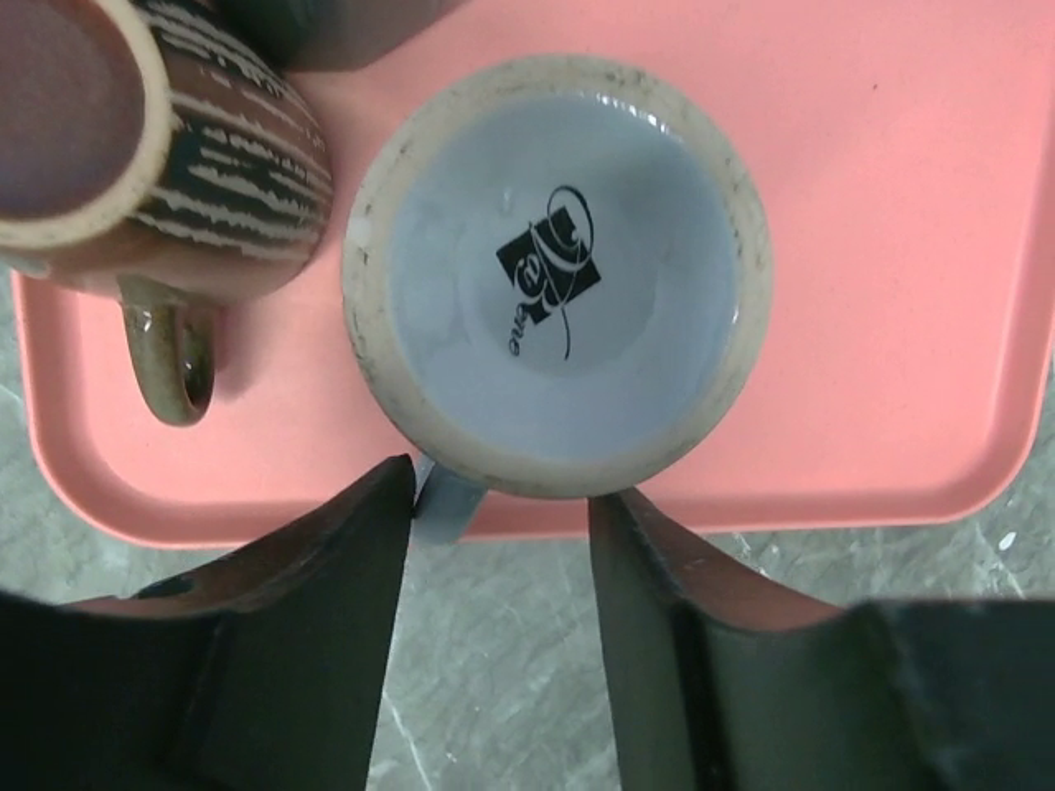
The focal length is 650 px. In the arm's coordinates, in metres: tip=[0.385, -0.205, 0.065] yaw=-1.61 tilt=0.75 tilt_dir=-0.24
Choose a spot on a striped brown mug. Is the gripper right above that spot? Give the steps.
Striped brown mug: pixel (167, 188)
Where the gripper would land: (478, 434)
Error right in the picture: about -0.054 m
Error up in the picture: about 0.057 m
Picture right, in the arm's axes = (cos(yaw), sin(yaw)) = (cos(-1.61), sin(-1.61)) = (-0.039, -0.999)
Picture up, in the arm's axes = (-sin(yaw), cos(yaw)) = (0.999, -0.039)
Move = error right * picture right + error up * picture up = -0.054 * (-0.039, -0.999) + 0.057 * (0.999, -0.039) = (0.059, 0.052) m
New position = tip + move = (0.385, -0.205) + (0.059, 0.052) = (0.444, -0.153) m
Length of the move = sqrt(0.059^2 + 0.052^2) = 0.079 m
Lined up (within 0.02 m)? 0.079 >= 0.02, so no
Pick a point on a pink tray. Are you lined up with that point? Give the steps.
Pink tray: pixel (892, 124)
Where the gripper would land: (478, 434)
Error right in the picture: about 0.129 m
Error up in the picture: about 0.096 m
Picture right, in the arm's axes = (cos(yaw), sin(yaw)) = (cos(-1.61), sin(-1.61)) = (-0.039, -0.999)
Picture up, in the arm's axes = (-sin(yaw), cos(yaw)) = (0.999, -0.039)
Move = error right * picture right + error up * picture up = 0.129 * (-0.039, -0.999) + 0.096 * (0.999, -0.039) = (0.091, -0.133) m
New position = tip + move = (0.385, -0.205) + (0.091, -0.133) = (0.476, -0.338) m
Length of the move = sqrt(0.091^2 + (-0.133)^2) = 0.161 m
Lined up (within 0.02 m)? 0.161 >= 0.02, so no
